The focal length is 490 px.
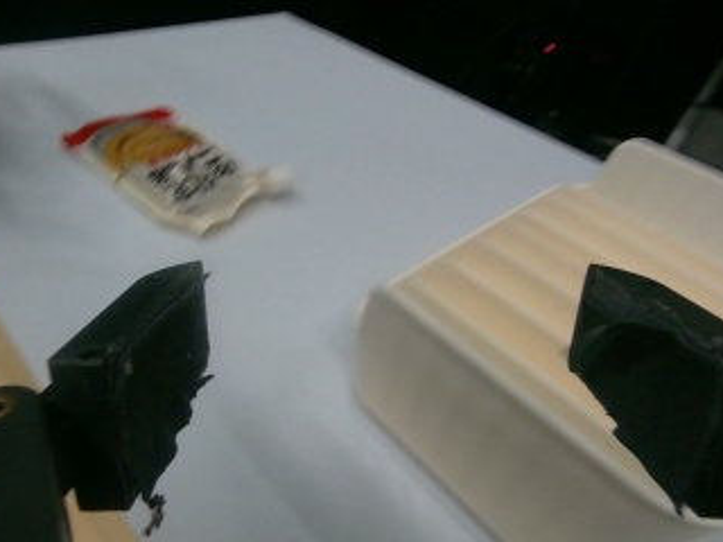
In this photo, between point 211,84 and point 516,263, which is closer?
point 516,263

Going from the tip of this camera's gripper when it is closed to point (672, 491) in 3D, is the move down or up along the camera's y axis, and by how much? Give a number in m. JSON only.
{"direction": "down", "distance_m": 0.026}

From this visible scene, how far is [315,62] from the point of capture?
57.5cm

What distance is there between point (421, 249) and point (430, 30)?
4.414 feet

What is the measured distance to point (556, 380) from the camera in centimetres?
20.3

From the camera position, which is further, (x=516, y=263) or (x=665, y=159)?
(x=665, y=159)

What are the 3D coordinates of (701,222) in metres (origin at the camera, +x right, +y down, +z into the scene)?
(0.201, -0.029, 0.298)

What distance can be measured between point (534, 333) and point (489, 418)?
60mm

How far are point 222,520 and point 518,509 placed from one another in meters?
0.113

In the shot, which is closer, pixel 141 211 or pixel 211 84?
pixel 141 211

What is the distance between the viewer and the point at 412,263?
331 millimetres

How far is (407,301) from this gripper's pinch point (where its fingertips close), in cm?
6.0

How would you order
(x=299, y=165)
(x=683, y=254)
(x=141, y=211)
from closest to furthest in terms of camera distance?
(x=683, y=254) < (x=141, y=211) < (x=299, y=165)

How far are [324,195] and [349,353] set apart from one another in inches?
5.92

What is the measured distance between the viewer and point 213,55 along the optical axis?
543 millimetres

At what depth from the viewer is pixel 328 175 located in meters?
0.396

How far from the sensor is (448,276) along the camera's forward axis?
0.238m

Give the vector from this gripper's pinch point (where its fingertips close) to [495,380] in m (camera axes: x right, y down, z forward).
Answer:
(0.038, 0.028, 0.043)

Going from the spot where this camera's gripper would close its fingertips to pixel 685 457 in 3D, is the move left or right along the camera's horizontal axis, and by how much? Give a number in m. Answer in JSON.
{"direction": "right", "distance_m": 0.042}

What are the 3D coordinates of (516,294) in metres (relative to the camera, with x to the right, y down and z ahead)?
(0.075, 0.011, 0.241)

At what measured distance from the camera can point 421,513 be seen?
208mm

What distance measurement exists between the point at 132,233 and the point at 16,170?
11.2 centimetres

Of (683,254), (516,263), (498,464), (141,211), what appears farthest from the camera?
(141,211)

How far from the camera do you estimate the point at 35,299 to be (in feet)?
0.839

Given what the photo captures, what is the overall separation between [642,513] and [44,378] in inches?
9.53

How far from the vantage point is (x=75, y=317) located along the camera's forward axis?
251mm

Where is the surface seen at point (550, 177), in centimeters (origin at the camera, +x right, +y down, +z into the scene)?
(17.1, -8.6, 45.5)
